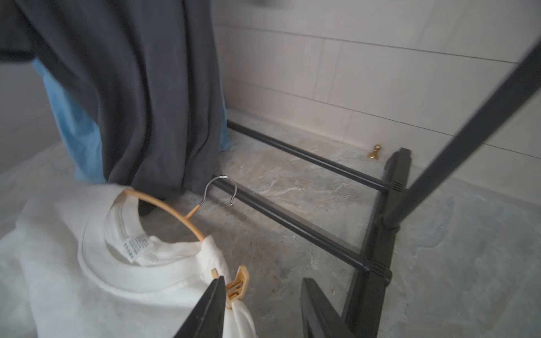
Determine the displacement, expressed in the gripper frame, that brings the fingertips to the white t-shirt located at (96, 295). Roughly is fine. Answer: left 17 centimetres; down 10 centimetres; forward 6 centimetres
